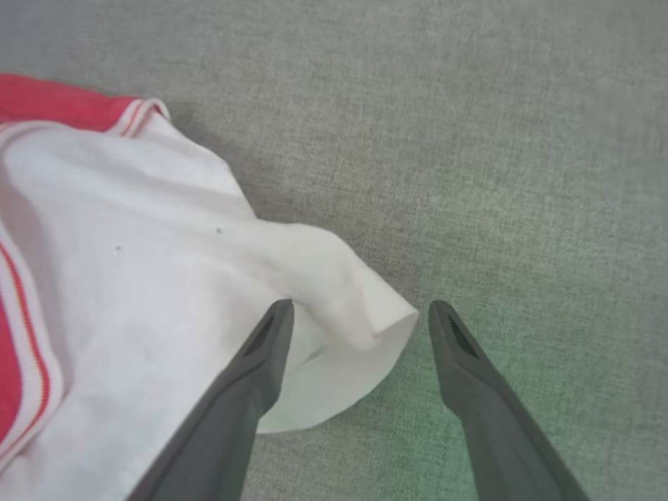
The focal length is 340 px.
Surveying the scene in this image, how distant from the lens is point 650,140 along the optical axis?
12.1 cm

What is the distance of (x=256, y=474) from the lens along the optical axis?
11.8cm

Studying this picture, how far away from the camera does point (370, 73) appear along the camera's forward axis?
5.45 inches

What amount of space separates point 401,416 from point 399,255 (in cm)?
5.5

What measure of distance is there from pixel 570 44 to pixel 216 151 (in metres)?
0.15

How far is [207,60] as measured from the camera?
0.15m

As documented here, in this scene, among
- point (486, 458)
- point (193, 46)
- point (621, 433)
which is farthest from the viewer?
point (193, 46)

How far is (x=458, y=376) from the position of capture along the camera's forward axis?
0.08 meters

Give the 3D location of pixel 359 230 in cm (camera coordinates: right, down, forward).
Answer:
(0.9, -0.7, 12.5)

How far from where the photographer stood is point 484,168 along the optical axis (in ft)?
0.41

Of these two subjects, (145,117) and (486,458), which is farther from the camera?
(145,117)

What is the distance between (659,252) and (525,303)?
5.3 centimetres

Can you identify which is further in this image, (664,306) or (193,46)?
(193,46)

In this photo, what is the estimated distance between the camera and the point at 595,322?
11.2 cm

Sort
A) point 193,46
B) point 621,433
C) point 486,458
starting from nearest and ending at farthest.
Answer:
point 486,458 < point 621,433 < point 193,46

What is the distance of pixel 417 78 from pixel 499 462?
0.430 feet

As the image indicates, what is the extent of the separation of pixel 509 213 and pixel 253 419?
10.5 cm

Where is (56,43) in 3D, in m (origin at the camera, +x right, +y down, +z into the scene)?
(-0.128, -0.095, 0.161)

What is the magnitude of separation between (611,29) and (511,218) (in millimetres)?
98

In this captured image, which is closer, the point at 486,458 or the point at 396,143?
the point at 486,458

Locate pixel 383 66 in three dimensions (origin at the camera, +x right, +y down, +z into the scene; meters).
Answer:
(0.020, -0.075, 0.139)

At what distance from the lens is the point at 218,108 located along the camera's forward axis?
0.14 m

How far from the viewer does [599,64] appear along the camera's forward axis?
0.13 m
